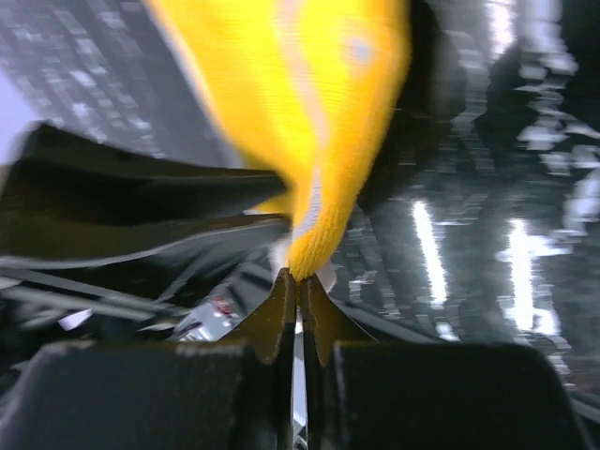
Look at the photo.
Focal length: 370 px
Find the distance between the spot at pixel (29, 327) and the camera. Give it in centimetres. It's roughly 23.1 centimetres from the lens.
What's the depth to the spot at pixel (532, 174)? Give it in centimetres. Looks like 10.8 centimetres.
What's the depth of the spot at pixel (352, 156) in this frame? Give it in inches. The depth is 5.0 inches.
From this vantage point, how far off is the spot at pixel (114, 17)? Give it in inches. The camera is 8.4 inches from the spot at pixel (114, 17).
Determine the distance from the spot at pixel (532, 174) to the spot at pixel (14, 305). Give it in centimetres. Just about 25.9 centimetres.
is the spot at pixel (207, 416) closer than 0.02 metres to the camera No.
